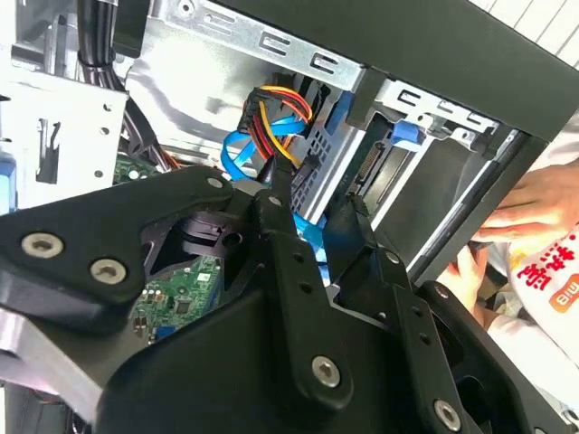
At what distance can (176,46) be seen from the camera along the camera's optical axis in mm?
272

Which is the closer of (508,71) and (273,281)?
(273,281)

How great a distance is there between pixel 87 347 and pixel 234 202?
0.06 meters

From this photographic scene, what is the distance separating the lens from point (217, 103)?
31.0 centimetres

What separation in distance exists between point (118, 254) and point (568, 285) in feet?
2.60

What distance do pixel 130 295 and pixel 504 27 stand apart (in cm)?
17.7

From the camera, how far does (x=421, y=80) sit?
0.514ft

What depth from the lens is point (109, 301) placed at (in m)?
0.06

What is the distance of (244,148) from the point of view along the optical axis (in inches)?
10.53

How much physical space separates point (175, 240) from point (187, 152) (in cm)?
23.7

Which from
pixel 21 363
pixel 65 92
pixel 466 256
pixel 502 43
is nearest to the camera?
pixel 21 363

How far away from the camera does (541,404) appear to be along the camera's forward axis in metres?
0.09

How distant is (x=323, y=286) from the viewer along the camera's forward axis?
8.4 cm

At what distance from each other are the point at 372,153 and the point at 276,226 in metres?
0.11

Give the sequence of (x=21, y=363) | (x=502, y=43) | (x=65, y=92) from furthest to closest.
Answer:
(x=502, y=43) → (x=65, y=92) → (x=21, y=363)

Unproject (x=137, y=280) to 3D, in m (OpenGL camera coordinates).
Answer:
(-0.028, -0.012, -0.067)

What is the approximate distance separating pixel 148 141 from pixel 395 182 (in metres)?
0.14

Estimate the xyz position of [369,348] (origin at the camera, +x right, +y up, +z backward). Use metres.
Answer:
(0.019, -0.030, -0.082)

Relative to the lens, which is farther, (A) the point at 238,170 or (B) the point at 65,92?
(A) the point at 238,170

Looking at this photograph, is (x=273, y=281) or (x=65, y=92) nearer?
(x=273, y=281)

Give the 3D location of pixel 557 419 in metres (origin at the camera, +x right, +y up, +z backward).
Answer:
(0.063, -0.047, -0.082)

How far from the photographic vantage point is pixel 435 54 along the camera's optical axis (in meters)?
0.15

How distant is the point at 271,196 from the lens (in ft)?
0.40
